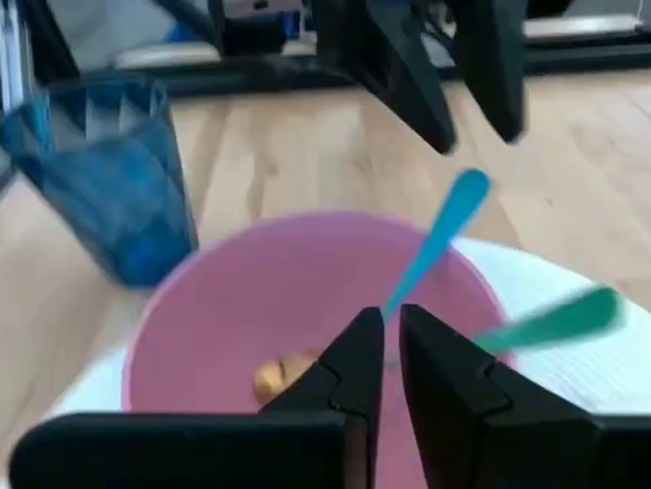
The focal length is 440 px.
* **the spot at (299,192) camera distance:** 0.364 meters
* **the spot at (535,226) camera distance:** 0.312 meters
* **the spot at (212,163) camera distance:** 0.405 meters
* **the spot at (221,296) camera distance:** 0.213 meters
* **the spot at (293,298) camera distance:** 0.232 meters
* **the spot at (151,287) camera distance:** 0.298 meters
